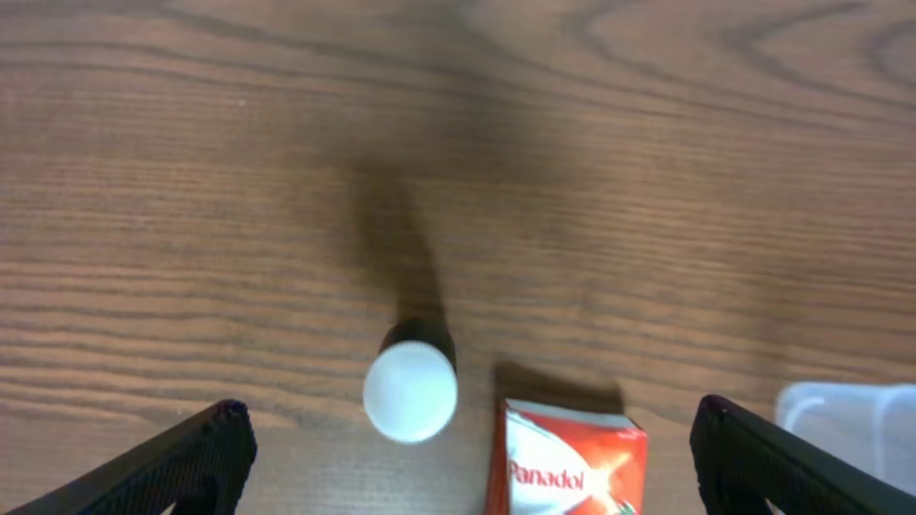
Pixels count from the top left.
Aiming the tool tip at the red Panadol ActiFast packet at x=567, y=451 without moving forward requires 50 mm to the right and 104 mm down.
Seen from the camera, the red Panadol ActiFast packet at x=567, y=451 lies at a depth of 216 mm.
